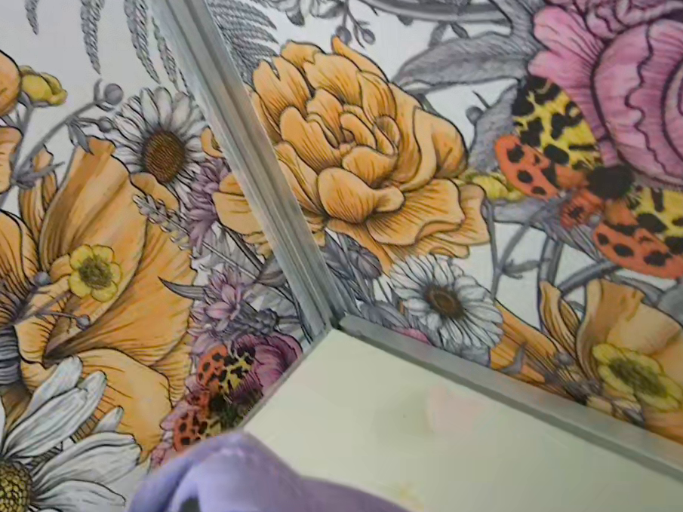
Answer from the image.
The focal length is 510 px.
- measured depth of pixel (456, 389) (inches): 22.3
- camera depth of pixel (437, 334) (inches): 24.8
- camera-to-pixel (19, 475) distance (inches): 18.9
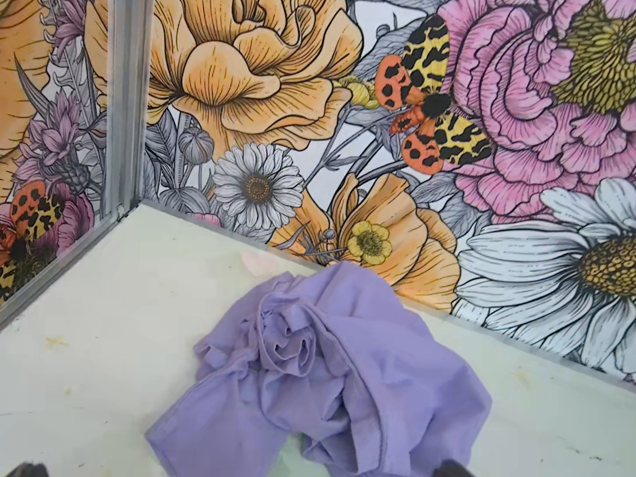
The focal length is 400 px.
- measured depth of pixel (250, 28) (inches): 18.3
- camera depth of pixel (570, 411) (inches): 19.4
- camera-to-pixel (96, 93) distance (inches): 17.6
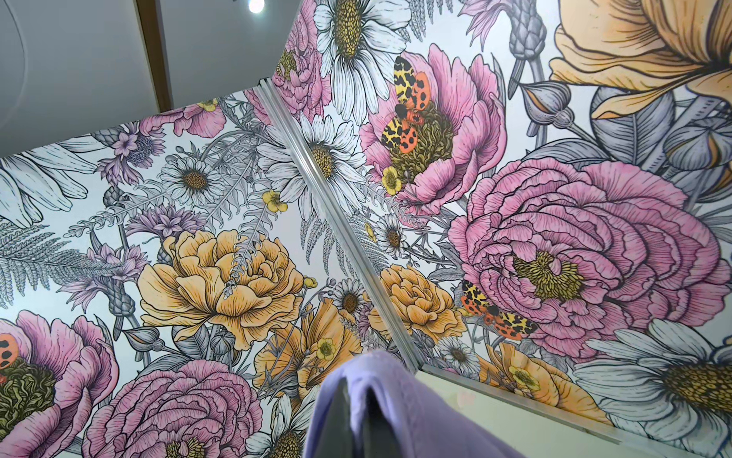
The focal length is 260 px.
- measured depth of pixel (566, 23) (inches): 12.3
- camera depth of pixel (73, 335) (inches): 18.1
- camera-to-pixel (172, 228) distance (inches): 22.7
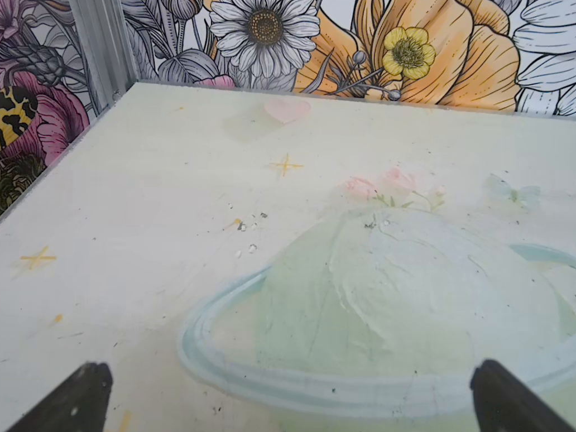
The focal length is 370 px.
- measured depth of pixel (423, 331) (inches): 9.1
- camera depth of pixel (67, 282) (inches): 9.9
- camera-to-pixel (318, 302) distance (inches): 9.6
